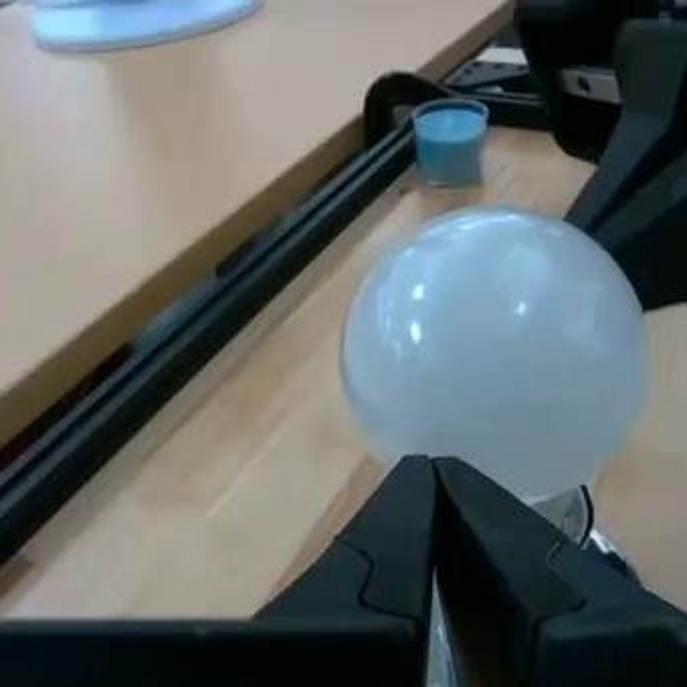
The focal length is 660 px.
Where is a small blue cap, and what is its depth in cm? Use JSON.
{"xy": [449, 138], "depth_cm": 43.7}
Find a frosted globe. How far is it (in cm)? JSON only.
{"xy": [500, 350], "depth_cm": 11.4}
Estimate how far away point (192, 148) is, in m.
0.526
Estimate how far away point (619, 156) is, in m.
0.158
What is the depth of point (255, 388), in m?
0.319
